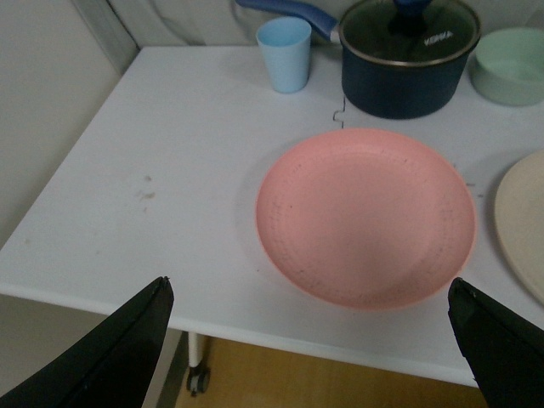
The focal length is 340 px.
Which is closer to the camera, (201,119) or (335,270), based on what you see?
(335,270)

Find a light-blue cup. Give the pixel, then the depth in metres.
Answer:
(284,53), 0.460 metres

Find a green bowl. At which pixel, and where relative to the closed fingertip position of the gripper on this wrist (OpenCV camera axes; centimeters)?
(510,55), offset (33.3, -24.1, 38.0)

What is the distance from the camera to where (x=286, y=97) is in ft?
1.712

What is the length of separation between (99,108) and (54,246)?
0.910 feet

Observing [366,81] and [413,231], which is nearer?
[413,231]

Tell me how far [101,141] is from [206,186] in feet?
0.685

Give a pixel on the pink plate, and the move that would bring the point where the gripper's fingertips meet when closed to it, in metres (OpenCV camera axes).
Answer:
[365, 217], offset (0.098, -0.012, 0.284)

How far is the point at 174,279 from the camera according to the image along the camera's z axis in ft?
1.236

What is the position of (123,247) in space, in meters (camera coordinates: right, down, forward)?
(-0.179, 0.047, 0.409)

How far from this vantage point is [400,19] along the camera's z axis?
16.87 inches

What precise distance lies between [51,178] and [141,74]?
0.245m

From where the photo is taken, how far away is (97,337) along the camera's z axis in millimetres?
73

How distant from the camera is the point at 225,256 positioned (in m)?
0.385

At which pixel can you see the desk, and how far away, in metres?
[161, 161], 0.482 metres

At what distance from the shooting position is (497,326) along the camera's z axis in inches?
3.15

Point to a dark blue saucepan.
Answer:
(408, 55)

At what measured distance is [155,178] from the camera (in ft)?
1.531

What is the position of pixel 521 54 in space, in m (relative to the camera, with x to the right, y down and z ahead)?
(0.353, -0.218, 0.476)

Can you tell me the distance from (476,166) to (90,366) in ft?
1.492

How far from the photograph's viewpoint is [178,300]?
36.2cm

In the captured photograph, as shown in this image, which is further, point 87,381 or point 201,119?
point 201,119
